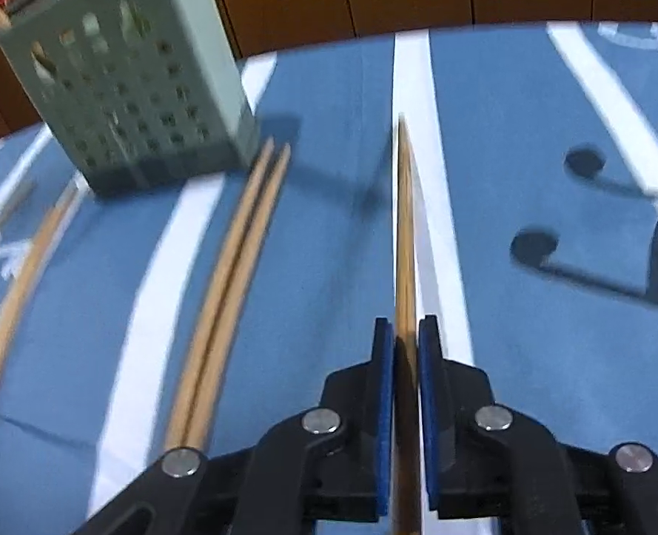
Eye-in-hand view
the point at (493,69) behind the point at (525,468) (depth): 8.8 in
the point at (341,270) camera depth: 8.0 in
viewer distance to the point at (265,38): 51.4 in
the point at (409,132) camera depth: 10.1 in
the point at (84,262) camera depth: 10.2 in
the point at (283,156) depth (from camera): 10.3 in
distance between the point at (283,156) and the point at (84,262): 5.7 in
